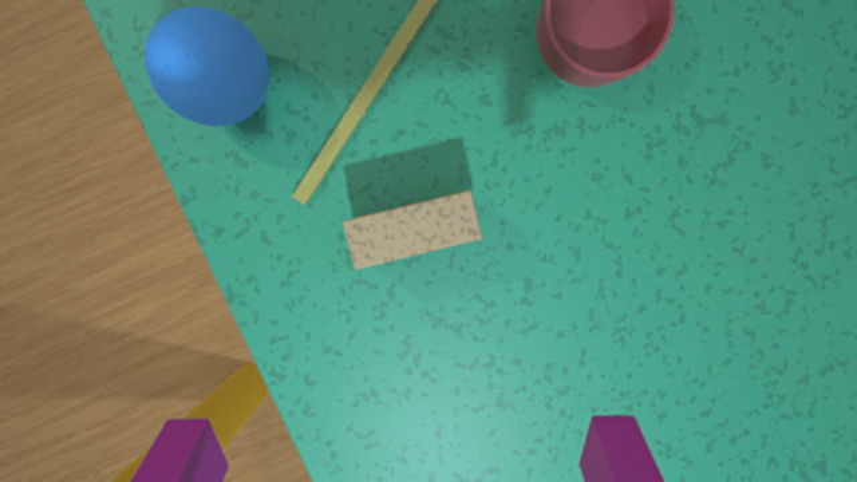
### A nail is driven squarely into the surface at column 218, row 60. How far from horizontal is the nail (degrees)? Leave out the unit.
56

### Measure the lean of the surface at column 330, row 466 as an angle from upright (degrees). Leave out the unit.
90

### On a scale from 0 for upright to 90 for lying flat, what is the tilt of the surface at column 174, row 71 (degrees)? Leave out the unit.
68

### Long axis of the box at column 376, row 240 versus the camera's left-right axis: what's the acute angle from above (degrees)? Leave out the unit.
14

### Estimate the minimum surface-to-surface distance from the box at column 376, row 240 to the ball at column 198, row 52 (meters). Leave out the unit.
0.075

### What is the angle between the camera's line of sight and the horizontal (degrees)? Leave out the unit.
86

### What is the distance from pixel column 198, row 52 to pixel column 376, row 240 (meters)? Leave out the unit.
0.118

